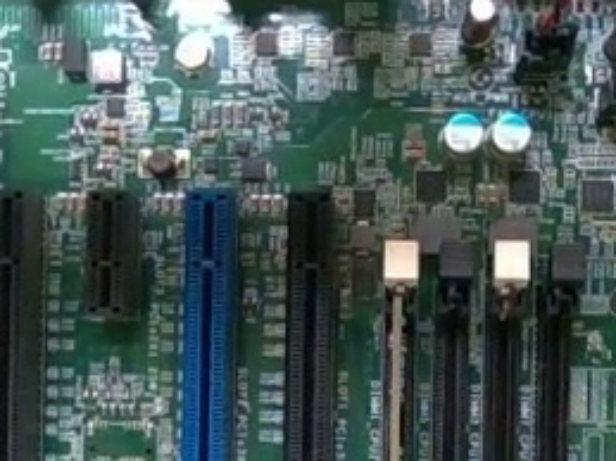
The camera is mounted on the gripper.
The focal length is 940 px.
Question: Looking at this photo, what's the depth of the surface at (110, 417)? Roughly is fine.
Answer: 19cm.

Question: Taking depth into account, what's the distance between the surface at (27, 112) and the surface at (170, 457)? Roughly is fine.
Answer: 8cm.

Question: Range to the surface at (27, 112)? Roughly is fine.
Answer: 20cm.

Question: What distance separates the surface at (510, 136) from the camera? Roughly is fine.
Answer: 18cm.

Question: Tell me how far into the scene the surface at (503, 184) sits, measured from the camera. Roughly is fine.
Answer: 19cm.

